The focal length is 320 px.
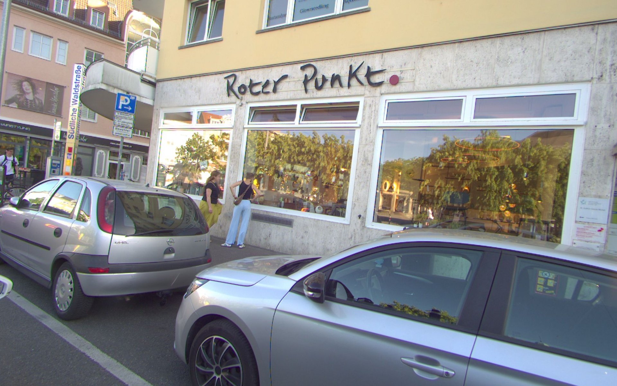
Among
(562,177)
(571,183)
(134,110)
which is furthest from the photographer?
(134,110)

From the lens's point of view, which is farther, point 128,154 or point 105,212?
point 128,154

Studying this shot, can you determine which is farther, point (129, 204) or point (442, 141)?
point (442, 141)

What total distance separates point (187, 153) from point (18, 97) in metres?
18.7

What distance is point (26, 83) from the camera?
2117 centimetres

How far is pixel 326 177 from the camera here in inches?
481

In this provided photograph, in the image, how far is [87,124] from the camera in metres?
23.4

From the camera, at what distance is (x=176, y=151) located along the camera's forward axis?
10.7m

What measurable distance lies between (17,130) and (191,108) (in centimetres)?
1982

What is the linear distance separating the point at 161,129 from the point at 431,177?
14954 mm

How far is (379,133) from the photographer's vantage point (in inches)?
252

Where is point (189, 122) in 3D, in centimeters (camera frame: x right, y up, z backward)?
(-420, 265, -1103)

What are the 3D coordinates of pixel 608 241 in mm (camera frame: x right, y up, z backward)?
(4293, -551, -4564)

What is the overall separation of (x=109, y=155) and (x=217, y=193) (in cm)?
2204

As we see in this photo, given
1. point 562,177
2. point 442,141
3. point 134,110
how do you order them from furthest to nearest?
1. point 442,141
2. point 134,110
3. point 562,177

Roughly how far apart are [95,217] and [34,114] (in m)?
25.5

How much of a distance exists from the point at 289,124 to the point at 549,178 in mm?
6965

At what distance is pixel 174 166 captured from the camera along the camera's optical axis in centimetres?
1070

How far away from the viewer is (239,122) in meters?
8.27

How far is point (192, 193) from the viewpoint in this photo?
30.6 feet

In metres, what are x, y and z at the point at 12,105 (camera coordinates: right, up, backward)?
(-19.58, 6.08, -20.87)

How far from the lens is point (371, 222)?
21.0 feet

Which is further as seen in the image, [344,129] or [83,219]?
[344,129]
